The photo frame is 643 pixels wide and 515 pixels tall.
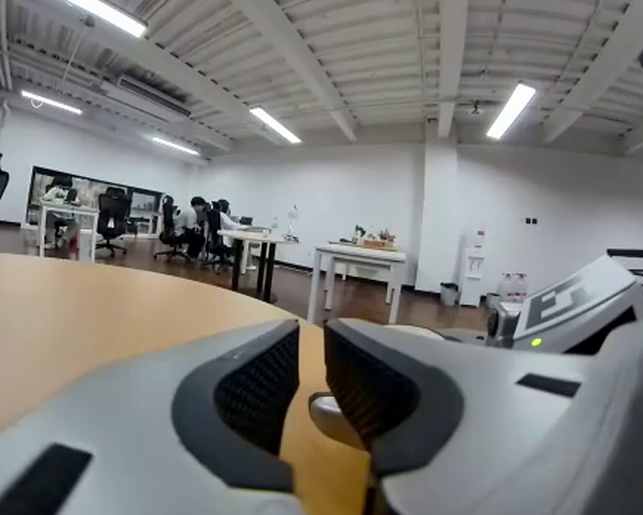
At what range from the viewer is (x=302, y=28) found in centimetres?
150.8

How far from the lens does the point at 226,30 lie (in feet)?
4.73

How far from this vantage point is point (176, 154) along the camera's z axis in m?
3.87

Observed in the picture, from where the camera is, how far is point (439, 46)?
61.44 inches

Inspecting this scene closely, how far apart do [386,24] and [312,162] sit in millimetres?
2759

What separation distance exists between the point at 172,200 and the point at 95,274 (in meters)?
3.16

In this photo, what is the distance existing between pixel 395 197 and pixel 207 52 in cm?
354.7

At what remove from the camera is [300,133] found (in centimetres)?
397.7

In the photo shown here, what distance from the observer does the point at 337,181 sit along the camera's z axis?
3909mm

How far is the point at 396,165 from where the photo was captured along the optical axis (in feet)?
11.83

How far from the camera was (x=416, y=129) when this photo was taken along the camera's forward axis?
3406 mm

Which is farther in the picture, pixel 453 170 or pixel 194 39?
pixel 453 170

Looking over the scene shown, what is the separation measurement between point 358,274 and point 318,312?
5.452 ft

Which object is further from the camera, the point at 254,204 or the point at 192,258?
the point at 254,204

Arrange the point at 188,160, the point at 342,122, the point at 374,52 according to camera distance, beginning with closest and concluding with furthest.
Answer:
the point at 374,52
the point at 342,122
the point at 188,160

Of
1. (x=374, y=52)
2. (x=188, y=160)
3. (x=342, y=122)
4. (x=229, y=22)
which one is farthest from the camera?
(x=188, y=160)

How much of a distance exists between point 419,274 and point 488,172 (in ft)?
6.78

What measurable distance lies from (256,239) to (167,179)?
3590 mm

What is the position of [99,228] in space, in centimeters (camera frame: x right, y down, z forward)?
(-318.7, -26.7, 233.6)

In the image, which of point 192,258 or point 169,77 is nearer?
point 169,77

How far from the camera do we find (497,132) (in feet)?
7.72

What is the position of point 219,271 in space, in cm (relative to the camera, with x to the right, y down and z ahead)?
(-148.4, 24.3, 310.4)

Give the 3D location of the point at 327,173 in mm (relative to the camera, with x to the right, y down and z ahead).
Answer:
(129, -1543, 3945)
